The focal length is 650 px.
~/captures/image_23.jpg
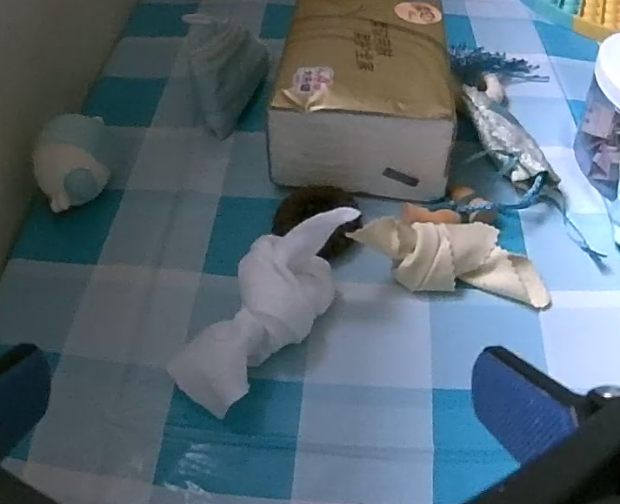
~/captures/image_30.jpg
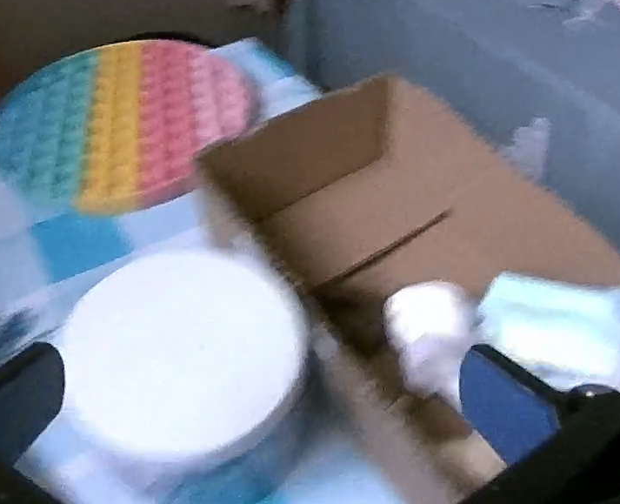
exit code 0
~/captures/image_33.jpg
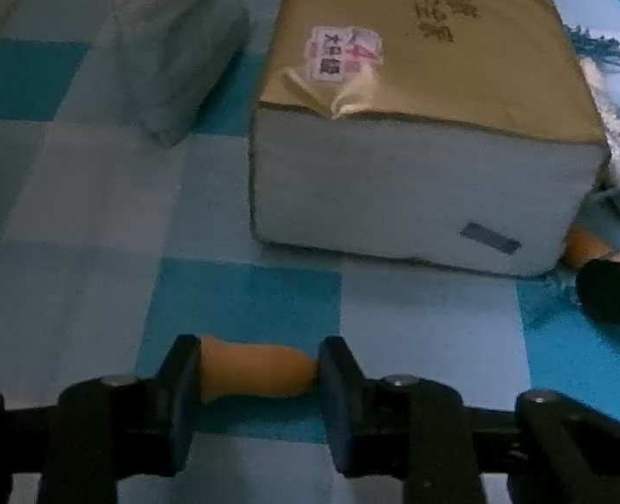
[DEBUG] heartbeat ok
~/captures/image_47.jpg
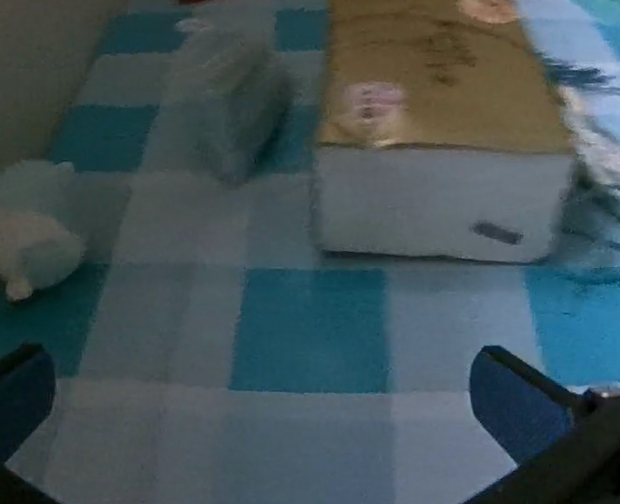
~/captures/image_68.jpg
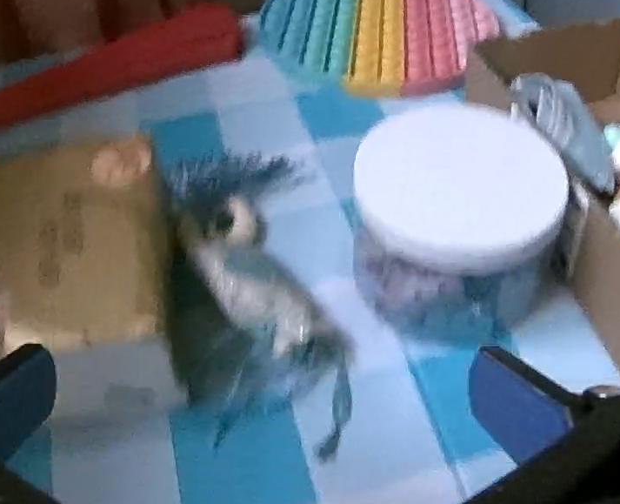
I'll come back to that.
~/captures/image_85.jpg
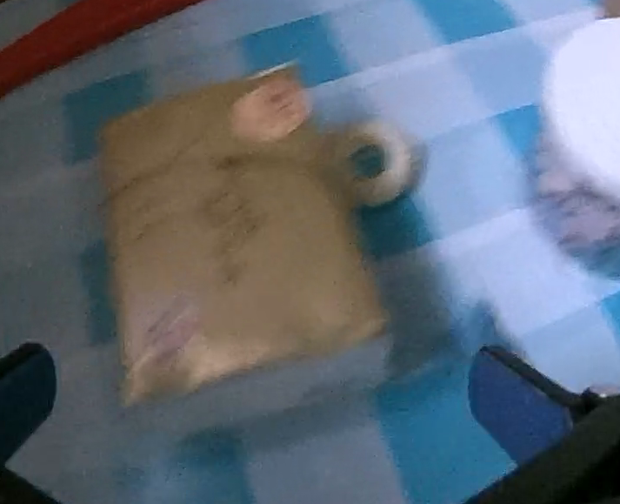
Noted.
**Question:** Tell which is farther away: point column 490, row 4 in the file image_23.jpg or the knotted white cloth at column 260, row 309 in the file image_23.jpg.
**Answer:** point column 490, row 4 in the file image_23.jpg

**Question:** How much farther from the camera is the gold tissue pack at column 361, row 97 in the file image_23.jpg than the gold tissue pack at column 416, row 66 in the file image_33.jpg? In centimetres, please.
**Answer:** 14.8

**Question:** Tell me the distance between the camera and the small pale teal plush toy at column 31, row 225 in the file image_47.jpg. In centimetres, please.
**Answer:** 21.6

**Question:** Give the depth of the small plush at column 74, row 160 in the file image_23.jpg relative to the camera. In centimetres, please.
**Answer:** 31.6

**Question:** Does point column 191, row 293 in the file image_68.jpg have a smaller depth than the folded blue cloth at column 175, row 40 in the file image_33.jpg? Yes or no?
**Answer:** no

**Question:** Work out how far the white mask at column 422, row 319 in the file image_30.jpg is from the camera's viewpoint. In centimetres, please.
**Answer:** 28.1

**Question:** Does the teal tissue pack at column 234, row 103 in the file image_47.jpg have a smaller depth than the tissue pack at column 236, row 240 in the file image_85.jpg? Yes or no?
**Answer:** no

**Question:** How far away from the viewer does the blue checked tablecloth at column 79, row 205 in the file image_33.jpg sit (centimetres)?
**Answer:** 20.3

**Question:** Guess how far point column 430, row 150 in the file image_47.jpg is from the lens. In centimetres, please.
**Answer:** 21.3

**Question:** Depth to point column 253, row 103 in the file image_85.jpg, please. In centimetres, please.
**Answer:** 26.1

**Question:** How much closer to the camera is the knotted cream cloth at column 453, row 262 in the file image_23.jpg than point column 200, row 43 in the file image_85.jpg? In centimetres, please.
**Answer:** 6.9

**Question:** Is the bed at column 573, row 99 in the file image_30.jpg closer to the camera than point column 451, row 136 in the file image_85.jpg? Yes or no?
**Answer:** no

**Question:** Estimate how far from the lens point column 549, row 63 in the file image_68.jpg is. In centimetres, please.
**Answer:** 37.2

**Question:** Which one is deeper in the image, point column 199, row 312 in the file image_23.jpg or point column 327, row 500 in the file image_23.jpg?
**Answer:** point column 199, row 312 in the file image_23.jpg

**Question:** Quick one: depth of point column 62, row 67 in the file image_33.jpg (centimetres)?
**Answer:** 24.8

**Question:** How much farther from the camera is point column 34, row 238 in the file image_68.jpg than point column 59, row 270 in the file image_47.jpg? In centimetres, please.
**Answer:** 4.1

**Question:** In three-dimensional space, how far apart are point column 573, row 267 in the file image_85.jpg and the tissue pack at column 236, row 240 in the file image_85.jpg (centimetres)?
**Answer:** 15.3

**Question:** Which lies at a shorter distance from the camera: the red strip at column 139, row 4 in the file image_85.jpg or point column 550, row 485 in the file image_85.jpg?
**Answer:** point column 550, row 485 in the file image_85.jpg

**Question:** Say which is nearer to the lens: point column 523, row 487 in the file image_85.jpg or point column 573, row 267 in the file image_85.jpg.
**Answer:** point column 523, row 487 in the file image_85.jpg

